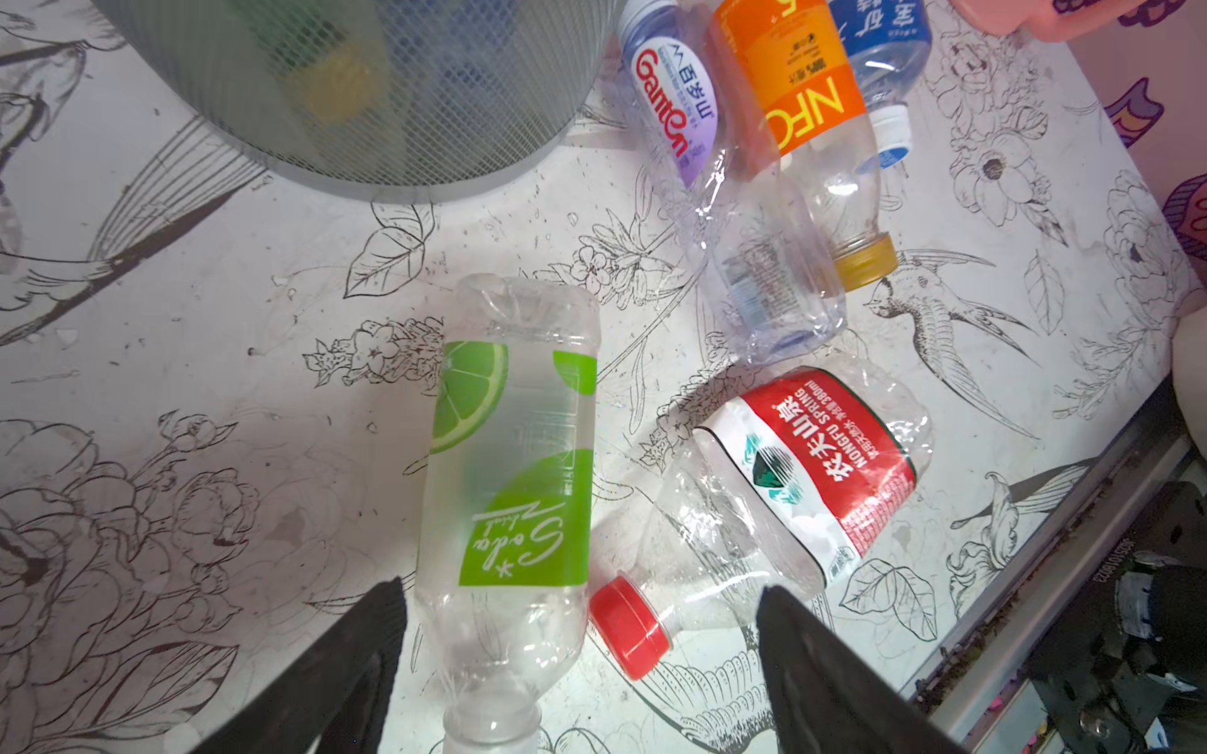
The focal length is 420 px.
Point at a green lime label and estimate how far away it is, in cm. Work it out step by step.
Pixel: (530, 540)
Edges: (474, 515), (590, 520)
Size in pixels = sqrt((590 - 474)**2 + (520 - 515)**2) = 116 px
Real size ~ 3.8 cm
Depth = focal length * real size / size in pixels = 420 * 3.8 / 116 = 13.8 cm
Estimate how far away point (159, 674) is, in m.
0.150
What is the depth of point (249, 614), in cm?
15.9
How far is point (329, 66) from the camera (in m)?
0.124
